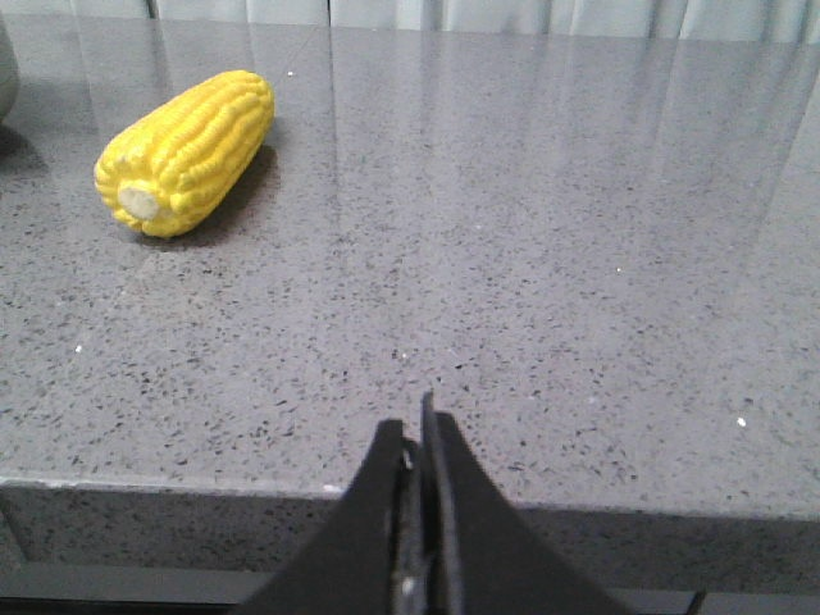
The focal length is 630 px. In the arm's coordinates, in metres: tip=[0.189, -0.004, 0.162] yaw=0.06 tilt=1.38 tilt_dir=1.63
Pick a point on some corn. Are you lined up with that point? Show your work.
Corn: at (163, 173)
Where the gripper would land, going straight down: below the image
Offset right in the image ≈ -0.107 m
Offset up in the image ≈ 0.174 m
Image right, in the arm's axes = (cos(yaw), sin(yaw)) = (cos(0.06), sin(0.06)) = (0.998, 0.060)
Image up, in the arm's axes = (-sin(yaw), cos(yaw)) = (-0.060, 0.998)
Move = offset right · image right + offset up · image up = -0.107 · (0.998, 0.060) + 0.174 · (-0.060, 0.998) = (-0.117, 0.167) m
Goal = tip + move = (0.189, -0.004) + (-0.117, 0.167) = (0.072, 0.163) m
Length of the move = √((-0.117)² + 0.167²) = 0.204 m
Lined up (within 0.02 m)? 0.204 ≥ 0.02, so no
